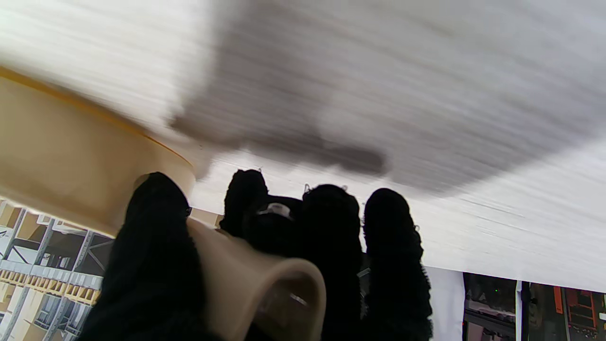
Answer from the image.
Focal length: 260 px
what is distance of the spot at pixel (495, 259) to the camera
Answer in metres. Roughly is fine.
~0.26 m.
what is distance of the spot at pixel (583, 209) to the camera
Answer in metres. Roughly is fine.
~0.10 m.
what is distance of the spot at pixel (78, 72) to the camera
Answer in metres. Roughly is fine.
~0.09 m.
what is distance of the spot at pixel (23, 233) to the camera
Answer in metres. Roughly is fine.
~0.65 m.
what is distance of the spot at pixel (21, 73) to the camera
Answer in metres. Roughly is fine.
~0.10 m.
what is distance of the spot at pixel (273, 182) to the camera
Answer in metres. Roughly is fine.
~0.18 m.
